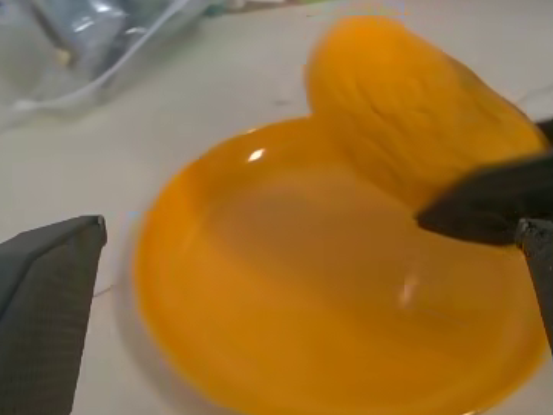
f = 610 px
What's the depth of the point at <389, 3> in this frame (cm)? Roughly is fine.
54
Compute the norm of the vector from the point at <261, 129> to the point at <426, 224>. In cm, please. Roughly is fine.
17
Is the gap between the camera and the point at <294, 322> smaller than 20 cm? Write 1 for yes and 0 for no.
0
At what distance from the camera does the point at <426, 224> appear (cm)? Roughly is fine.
22
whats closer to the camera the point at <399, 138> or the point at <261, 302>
point at <399, 138>
